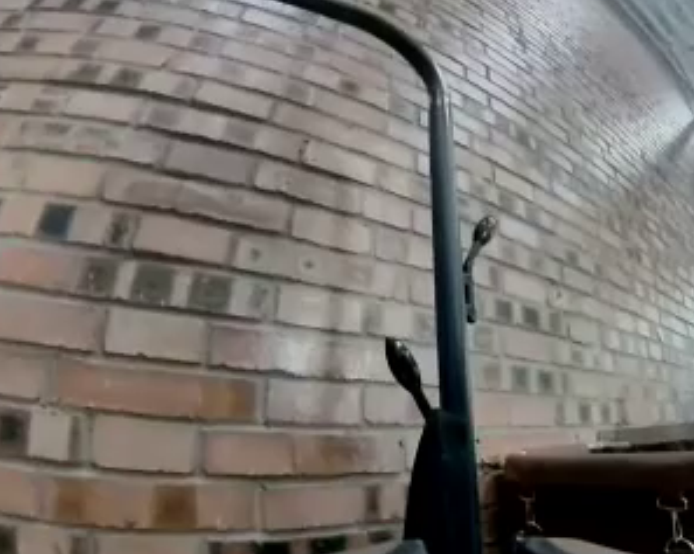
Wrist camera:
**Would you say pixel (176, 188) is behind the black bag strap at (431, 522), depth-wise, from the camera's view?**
Yes.

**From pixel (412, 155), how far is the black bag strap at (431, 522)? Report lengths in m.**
The 3D distance between pixel (412, 155) and the black bag strap at (431, 522) comes to 0.612 m.

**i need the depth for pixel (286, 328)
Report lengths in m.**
From the lens, pixel (286, 328) is about 0.462 m away.

